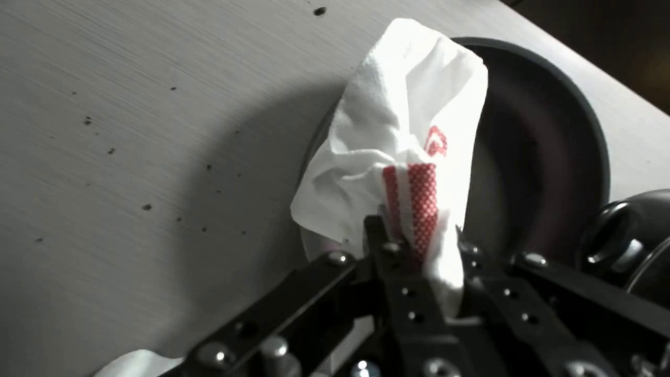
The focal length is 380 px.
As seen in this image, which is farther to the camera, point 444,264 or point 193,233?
point 193,233

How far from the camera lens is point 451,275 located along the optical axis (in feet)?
0.407

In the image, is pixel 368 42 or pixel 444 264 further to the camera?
pixel 368 42

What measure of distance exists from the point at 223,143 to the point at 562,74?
0.339 metres

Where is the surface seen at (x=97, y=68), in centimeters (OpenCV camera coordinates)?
(-23.2, -11.9, 37.6)

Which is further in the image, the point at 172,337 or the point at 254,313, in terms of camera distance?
the point at 172,337

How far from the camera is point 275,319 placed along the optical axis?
0.093 m

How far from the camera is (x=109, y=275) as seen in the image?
0.417m

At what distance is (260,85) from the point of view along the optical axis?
0.390 meters

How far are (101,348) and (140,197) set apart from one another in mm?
184

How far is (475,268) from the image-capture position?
11.9 centimetres

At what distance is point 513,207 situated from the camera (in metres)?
0.433

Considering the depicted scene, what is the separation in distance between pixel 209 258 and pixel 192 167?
0.101 metres

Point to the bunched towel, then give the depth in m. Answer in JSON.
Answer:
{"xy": [387, 120], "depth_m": 0.170}

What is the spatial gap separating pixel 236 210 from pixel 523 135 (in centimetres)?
31.9

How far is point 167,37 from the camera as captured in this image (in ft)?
1.231

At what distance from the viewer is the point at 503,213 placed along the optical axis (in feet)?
1.423

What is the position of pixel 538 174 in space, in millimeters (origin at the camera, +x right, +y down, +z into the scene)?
(225, -17, 425)
